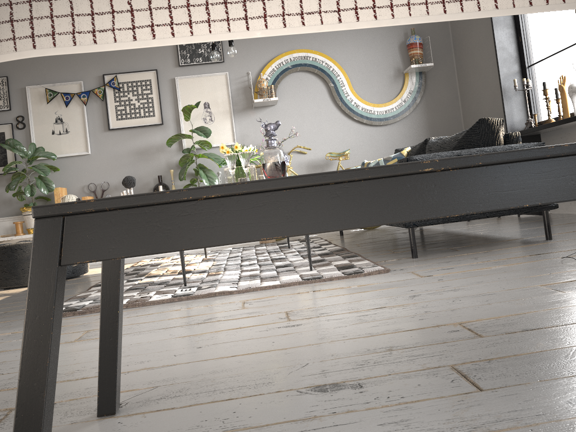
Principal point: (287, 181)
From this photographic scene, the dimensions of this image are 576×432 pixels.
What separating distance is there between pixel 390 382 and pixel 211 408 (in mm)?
390

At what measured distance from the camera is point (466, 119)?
5.61 meters

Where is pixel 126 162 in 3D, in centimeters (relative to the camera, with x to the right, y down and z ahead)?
(-174, -21, 536)

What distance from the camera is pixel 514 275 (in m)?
2.04

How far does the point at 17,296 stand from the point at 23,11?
333 centimetres

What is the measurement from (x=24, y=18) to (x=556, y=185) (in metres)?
0.78

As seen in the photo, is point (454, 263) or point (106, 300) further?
point (454, 263)

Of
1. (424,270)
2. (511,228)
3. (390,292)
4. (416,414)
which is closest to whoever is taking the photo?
(416,414)

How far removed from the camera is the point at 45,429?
0.69 metres

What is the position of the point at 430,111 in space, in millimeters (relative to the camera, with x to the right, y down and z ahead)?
(1618, -801, 5668)

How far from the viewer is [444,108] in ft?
18.6

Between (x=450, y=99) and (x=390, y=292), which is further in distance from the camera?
(x=450, y=99)

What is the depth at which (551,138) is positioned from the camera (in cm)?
457

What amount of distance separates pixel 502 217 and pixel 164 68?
12.6 feet

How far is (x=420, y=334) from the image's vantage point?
4.60ft

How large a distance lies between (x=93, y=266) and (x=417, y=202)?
15.3 ft

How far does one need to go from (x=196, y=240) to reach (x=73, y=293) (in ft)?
8.93

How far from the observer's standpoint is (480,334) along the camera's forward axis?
1.34 m

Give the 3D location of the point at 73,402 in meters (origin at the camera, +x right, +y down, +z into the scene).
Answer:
(-0.52, 0.53, 1.20)

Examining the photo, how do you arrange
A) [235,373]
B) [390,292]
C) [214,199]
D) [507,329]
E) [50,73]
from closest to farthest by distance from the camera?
1. [214,199]
2. [235,373]
3. [507,329]
4. [390,292]
5. [50,73]

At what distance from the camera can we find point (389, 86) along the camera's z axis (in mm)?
5642

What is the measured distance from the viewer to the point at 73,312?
7.69ft

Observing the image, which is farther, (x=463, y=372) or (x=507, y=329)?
(x=507, y=329)
